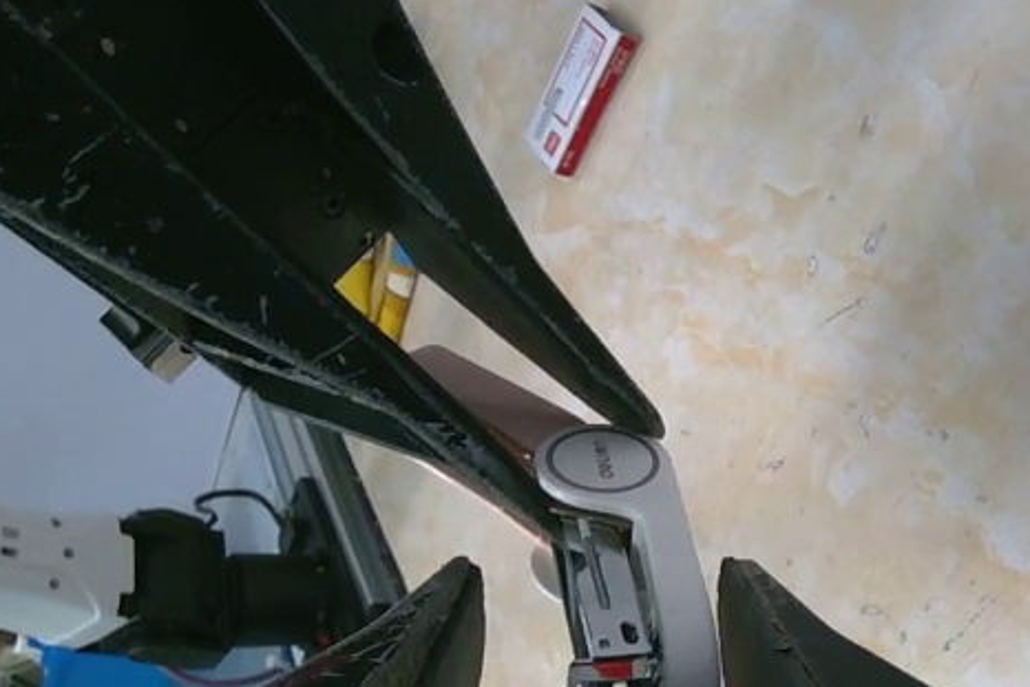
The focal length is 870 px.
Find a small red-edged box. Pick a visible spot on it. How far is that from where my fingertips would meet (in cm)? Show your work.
Where the fingertips would meet: pixel (605, 575), depth ≈ 14.9 cm
Small red-edged box: pixel (600, 51), depth ≈ 37.9 cm
Forward = object depth − fingertip depth = 37.9 − 14.9 = 23.0 cm
Right of the fingertips ≈ -0.8 cm
Down from the fingertips ≈ -19.9 cm
Straight-line distance = √(forward² + right² + down²) = √(23.0² + (-0.8)² + (-19.9)²) = 30.4 cm
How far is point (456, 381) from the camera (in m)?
0.181
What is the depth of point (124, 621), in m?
0.484
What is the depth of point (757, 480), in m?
0.305
